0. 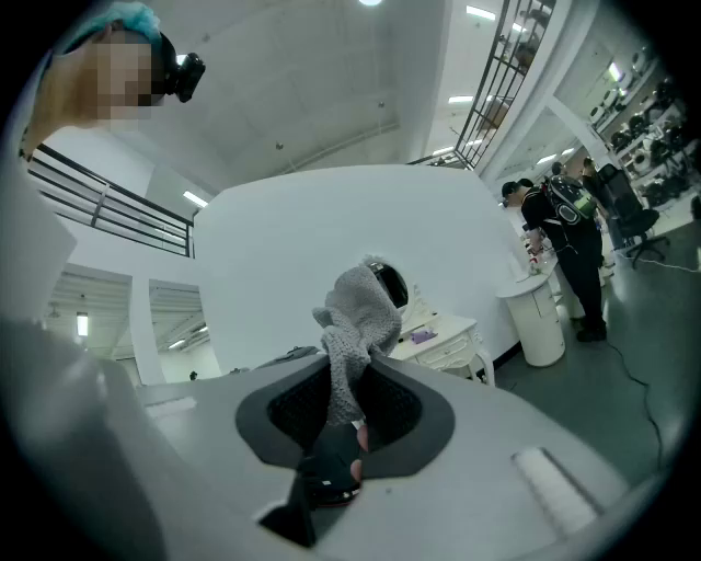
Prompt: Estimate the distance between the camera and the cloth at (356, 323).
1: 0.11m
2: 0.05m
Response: 1: 0.11m

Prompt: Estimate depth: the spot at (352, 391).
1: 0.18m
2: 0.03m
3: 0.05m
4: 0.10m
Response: 4: 0.10m

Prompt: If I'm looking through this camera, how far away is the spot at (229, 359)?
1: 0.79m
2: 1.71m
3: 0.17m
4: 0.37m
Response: 2: 1.71m

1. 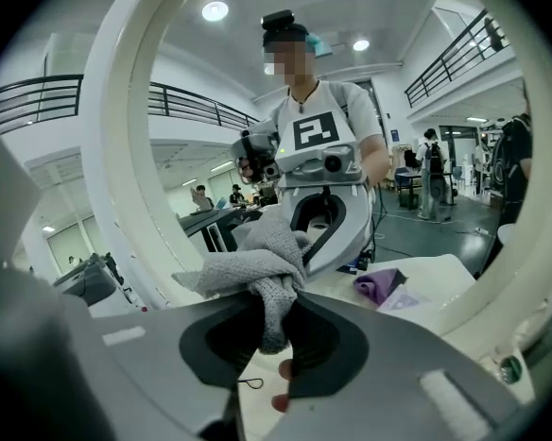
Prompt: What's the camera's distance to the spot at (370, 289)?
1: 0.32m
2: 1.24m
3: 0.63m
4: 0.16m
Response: 1: 0.32m

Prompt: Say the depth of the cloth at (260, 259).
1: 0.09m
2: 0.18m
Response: 1: 0.09m

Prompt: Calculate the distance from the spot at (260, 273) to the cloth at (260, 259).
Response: 0.01m

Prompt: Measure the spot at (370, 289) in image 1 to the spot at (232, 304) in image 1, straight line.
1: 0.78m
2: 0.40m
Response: 2: 0.40m

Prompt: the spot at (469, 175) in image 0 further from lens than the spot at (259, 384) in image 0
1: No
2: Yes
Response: 2: Yes

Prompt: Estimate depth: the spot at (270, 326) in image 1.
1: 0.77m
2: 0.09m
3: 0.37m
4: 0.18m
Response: 2: 0.09m

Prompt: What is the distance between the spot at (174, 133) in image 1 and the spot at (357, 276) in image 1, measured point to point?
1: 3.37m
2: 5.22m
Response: 1: 3.37m

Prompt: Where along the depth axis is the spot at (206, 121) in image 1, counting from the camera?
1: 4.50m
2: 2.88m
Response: 2: 2.88m

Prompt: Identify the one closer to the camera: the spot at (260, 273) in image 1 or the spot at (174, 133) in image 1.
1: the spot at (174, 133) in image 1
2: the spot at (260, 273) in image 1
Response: 2: the spot at (260, 273) in image 1

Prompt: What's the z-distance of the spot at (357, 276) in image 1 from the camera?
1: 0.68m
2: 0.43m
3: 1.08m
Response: 2: 0.43m

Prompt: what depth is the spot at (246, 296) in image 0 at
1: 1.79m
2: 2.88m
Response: 1: 1.79m

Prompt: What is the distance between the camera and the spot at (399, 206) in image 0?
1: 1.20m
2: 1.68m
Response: 2: 1.68m

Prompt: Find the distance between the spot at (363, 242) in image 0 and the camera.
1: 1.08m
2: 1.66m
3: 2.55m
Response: 2: 1.66m

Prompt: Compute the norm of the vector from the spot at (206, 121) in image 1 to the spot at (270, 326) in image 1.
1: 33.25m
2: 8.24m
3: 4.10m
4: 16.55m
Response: 3: 4.10m

